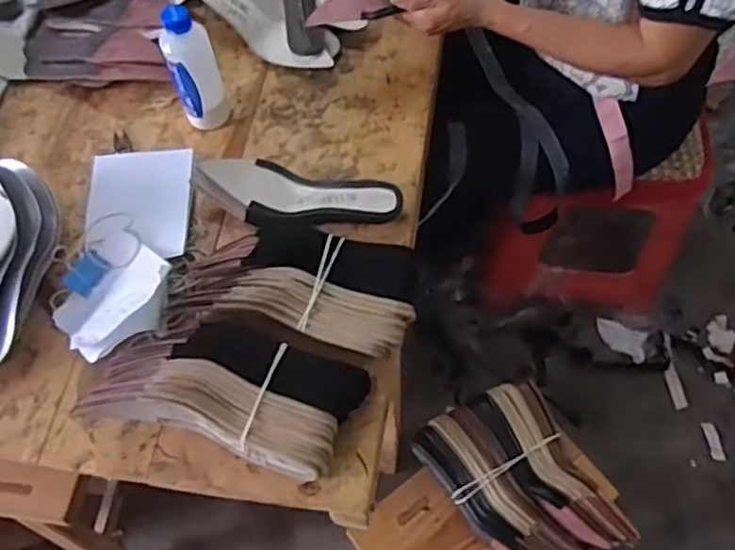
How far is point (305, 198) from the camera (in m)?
0.791
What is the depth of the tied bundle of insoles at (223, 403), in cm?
67.9
